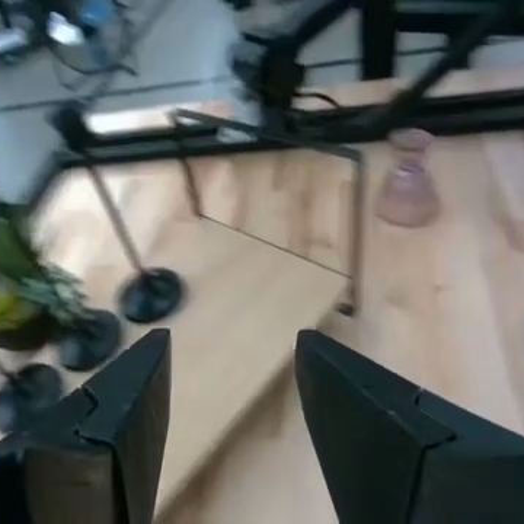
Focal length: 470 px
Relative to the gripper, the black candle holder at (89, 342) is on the left.
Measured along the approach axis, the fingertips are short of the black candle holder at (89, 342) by 0.288 m.
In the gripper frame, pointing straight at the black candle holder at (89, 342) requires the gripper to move down.
